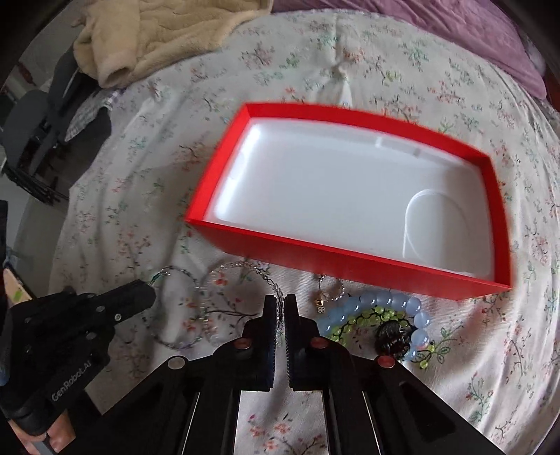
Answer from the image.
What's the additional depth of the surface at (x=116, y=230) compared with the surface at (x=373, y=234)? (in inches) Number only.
3.5
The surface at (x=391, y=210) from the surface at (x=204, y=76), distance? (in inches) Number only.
14.5
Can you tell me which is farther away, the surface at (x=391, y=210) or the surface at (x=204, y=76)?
surface at (x=204, y=76)
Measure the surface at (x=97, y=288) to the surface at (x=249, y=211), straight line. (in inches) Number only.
8.8
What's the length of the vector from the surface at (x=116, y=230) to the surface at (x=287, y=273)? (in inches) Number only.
8.3
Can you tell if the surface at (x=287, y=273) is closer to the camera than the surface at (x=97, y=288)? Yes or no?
Yes.
